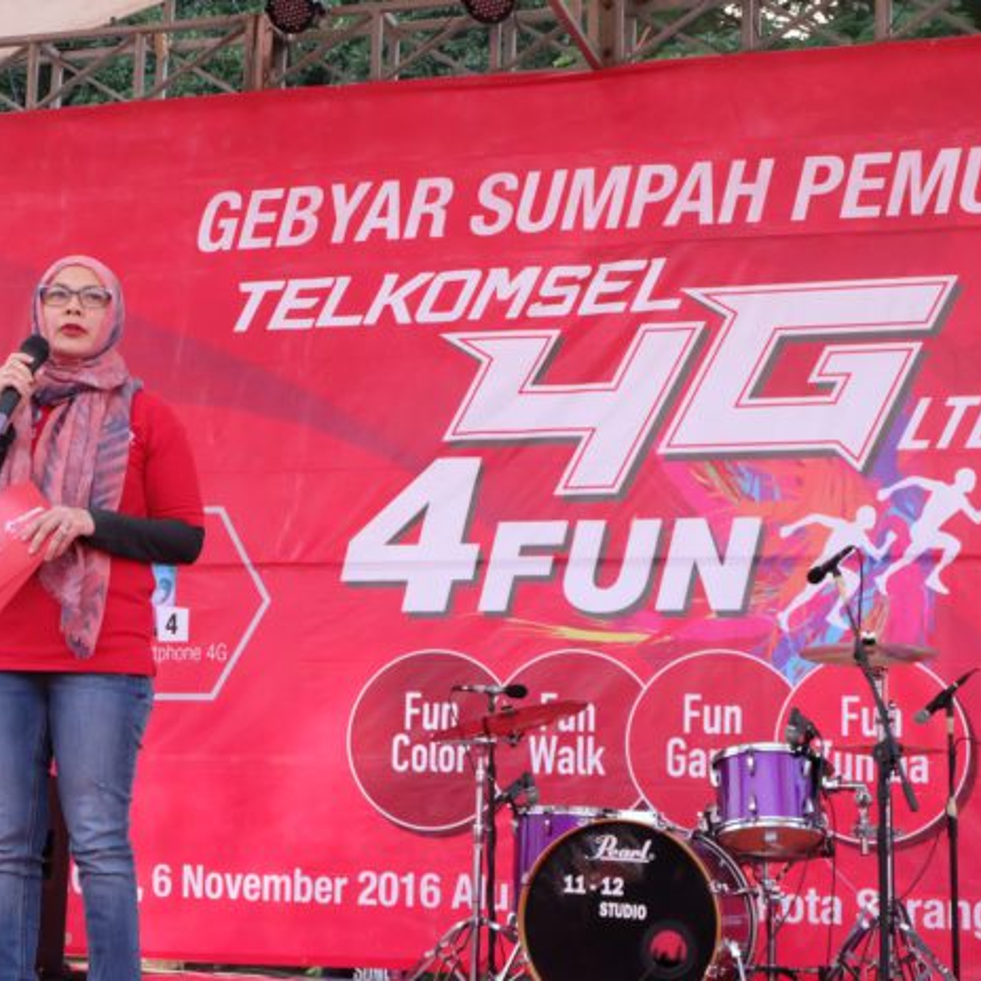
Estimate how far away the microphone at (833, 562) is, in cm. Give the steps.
Opposite edges: (806, 579), (855, 550)
Actual span across the view ~ 15.7 cm
Span in the image = sqrt((855 - 806)**2 + (579 - 550)**2) = 57 px
Focal length ~ 2170 px
Depth = focal length * actual span / span in the image = 2170 * 15.7 / 57 = 597.7 cm
